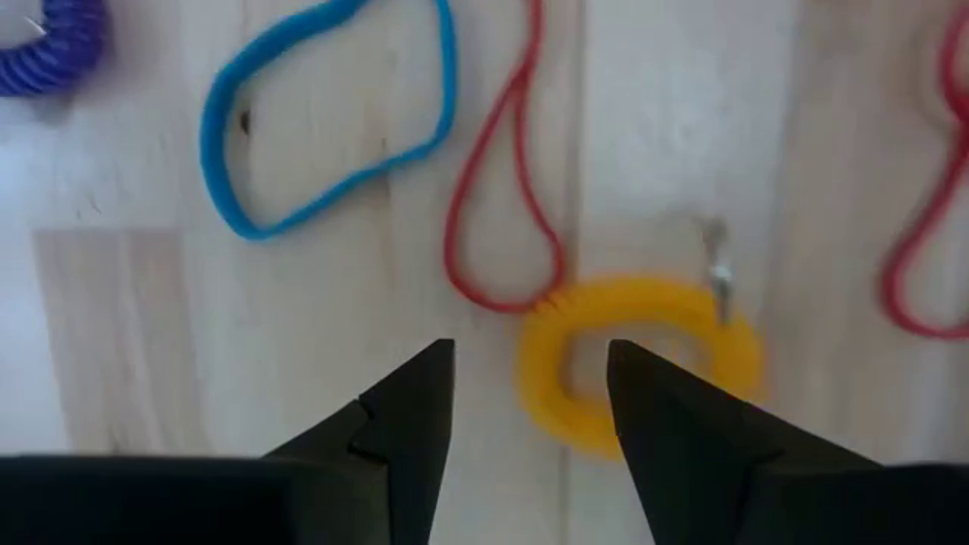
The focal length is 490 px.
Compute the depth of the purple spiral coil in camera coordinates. The camera is 109 mm from the purple spiral coil.
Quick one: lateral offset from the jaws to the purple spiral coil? It comes to 108 mm to the left.
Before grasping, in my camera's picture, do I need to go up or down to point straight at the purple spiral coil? Up.
